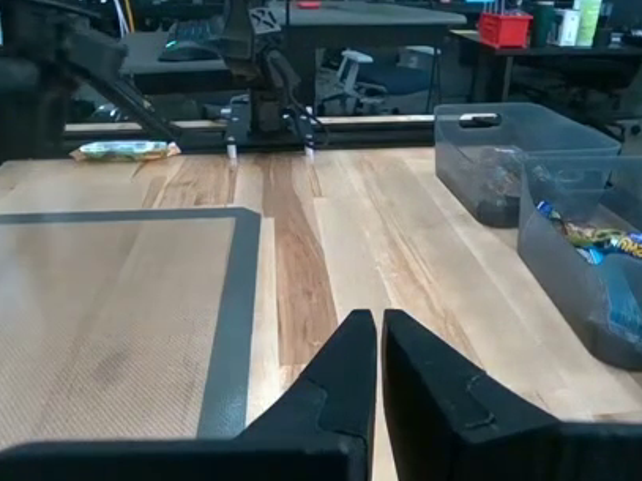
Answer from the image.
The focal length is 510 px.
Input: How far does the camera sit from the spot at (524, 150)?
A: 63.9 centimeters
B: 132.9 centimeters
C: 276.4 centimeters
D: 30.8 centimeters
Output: A: 63.9 centimeters
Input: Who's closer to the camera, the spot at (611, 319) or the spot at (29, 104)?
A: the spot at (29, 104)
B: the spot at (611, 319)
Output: B: the spot at (611, 319)
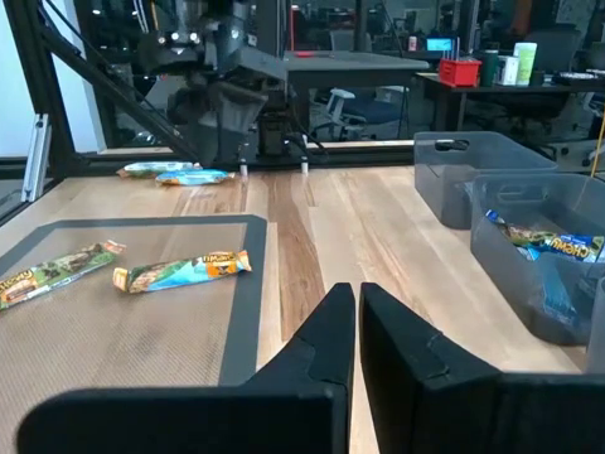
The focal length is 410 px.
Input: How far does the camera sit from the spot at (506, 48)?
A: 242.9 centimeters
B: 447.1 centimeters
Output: A: 242.9 centimeters
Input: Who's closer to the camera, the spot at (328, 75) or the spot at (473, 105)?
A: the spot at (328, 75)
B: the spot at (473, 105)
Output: A: the spot at (328, 75)
